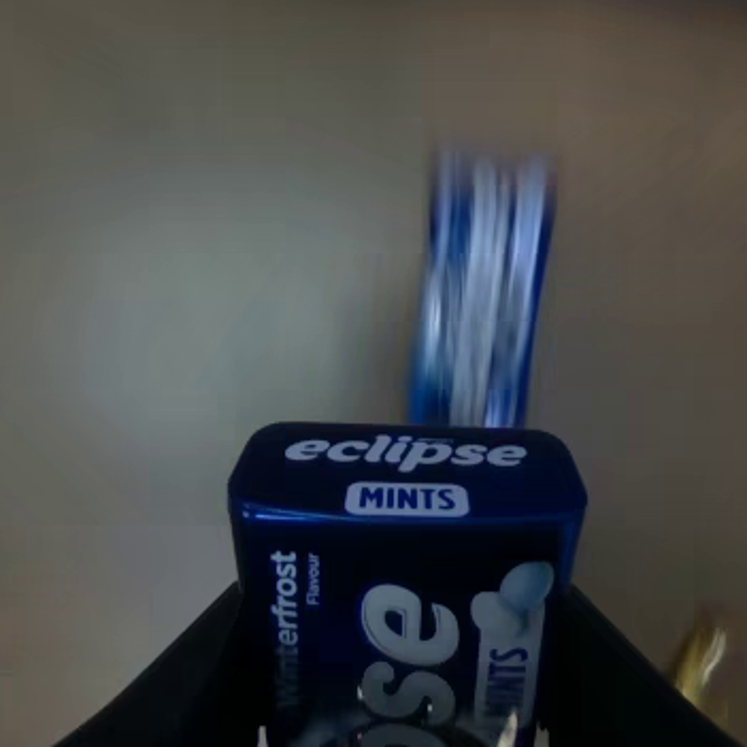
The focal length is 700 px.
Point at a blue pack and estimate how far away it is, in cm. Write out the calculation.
Position in the image: (405, 524)
Edges: (241, 585), (567, 585)
Span in the image = 567 - 241 = 326 px
Actual span ≈ 3.5 cm
Depth = focal length · actual span / span in the image = 700 · 3.5 / 326 = 7.5 cm
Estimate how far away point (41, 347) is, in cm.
20.8
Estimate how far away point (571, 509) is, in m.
0.074
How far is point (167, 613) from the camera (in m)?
0.215
